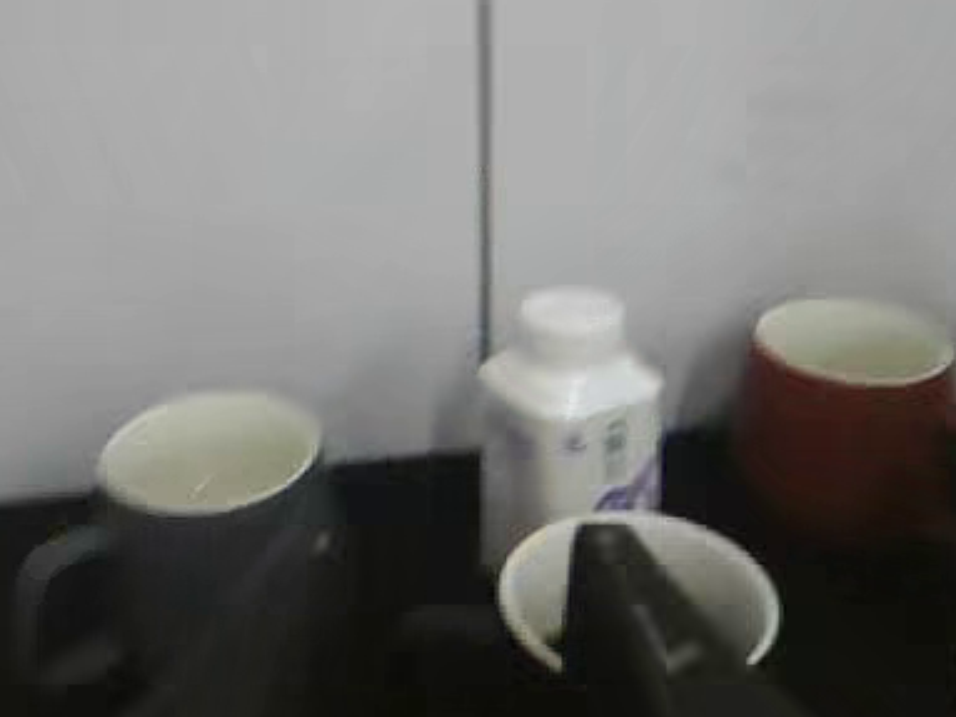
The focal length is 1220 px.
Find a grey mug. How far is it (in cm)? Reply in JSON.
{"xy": [208, 480], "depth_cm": 50.9}
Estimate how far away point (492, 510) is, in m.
0.544
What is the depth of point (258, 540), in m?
0.471
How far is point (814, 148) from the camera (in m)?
0.581
